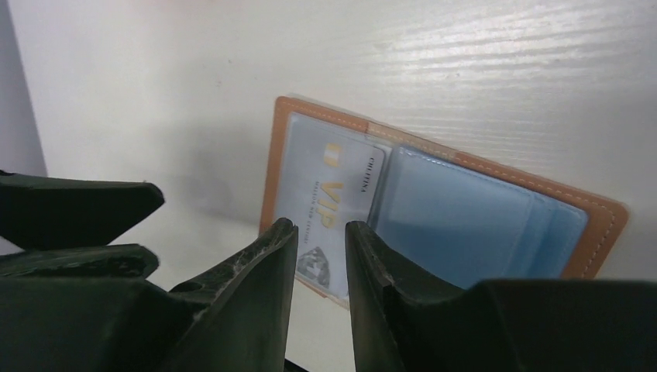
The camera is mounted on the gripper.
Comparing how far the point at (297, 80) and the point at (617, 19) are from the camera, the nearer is the point at (617, 19).
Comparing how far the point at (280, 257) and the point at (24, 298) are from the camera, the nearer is the point at (24, 298).
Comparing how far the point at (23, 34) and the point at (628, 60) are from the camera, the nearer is the point at (628, 60).
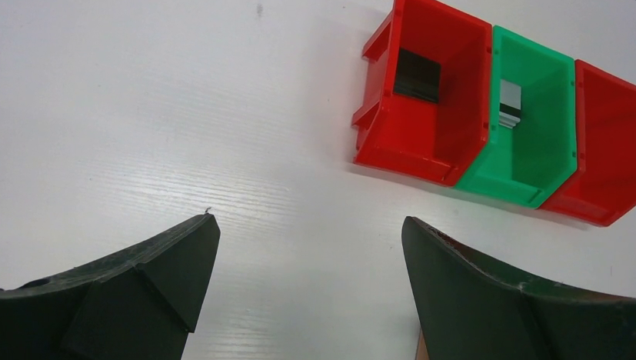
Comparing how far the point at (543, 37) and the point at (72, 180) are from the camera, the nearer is the point at (72, 180).
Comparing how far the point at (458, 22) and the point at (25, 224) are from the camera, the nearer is the point at (25, 224).
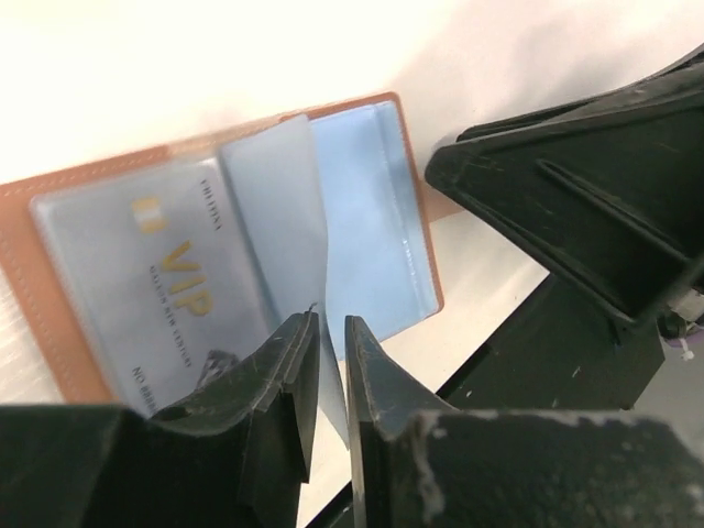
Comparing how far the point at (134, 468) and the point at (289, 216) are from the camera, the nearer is the point at (134, 468).
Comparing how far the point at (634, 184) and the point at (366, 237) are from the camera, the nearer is the point at (634, 184).
